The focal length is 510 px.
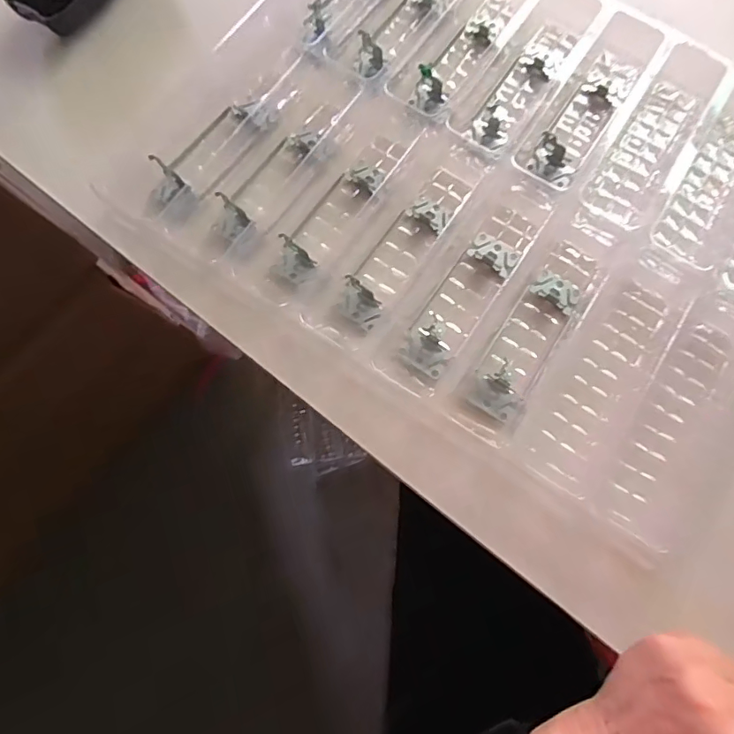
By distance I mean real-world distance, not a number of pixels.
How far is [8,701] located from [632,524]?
120.0 cm

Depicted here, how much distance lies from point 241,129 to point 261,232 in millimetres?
85

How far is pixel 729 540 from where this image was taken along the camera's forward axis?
295 mm

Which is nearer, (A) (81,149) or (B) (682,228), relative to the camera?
(B) (682,228)

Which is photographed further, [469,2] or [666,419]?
[469,2]

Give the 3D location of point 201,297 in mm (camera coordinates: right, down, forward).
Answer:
(-106, -47, 347)

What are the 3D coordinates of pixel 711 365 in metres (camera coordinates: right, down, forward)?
(0.231, -0.001, 0.314)

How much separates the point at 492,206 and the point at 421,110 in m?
0.09

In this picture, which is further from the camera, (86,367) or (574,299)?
(86,367)

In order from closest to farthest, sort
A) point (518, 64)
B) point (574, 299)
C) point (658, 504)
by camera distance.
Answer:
1. point (658, 504)
2. point (574, 299)
3. point (518, 64)

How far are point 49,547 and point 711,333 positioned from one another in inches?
51.71

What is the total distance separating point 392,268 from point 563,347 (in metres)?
0.13

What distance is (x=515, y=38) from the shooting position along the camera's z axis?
1.206ft

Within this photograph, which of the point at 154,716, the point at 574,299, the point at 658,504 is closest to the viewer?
the point at 658,504

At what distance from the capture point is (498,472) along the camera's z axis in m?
0.31

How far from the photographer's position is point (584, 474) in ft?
1.01

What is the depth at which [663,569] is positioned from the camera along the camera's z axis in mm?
291

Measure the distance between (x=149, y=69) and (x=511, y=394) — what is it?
0.36m

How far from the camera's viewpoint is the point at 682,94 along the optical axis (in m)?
0.35

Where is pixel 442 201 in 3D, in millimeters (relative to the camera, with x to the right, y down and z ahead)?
(56, -118, 351)

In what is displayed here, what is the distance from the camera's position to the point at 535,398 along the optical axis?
1.046 feet

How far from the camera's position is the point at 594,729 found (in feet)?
0.88

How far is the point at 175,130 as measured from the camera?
373 mm
